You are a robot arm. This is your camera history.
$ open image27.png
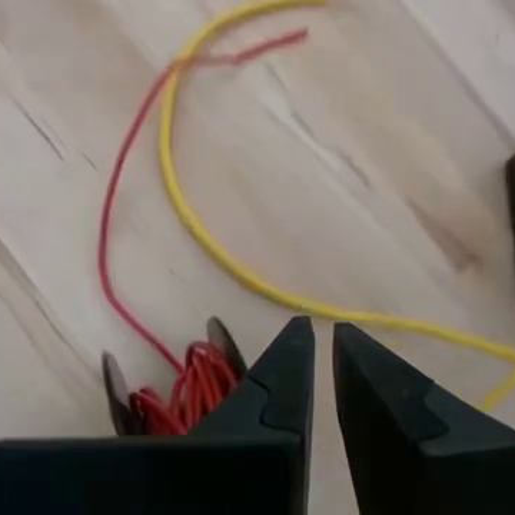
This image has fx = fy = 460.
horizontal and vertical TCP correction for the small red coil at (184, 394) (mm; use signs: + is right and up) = -40, -33
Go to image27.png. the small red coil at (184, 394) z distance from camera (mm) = 143
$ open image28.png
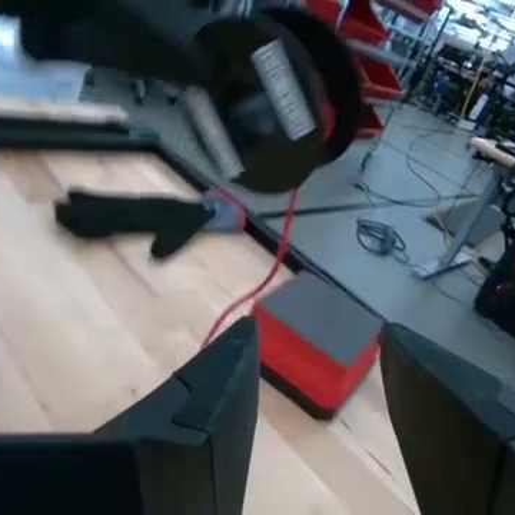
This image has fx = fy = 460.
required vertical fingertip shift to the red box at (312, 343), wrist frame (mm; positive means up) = -135
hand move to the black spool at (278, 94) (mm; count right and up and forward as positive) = -12, 53, 82
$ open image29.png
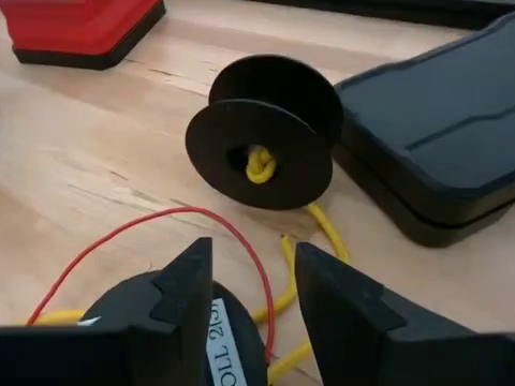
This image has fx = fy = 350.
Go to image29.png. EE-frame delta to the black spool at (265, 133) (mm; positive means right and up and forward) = 6, 29, 46
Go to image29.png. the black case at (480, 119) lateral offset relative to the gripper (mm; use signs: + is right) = 98
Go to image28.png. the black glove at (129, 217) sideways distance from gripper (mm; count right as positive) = -176
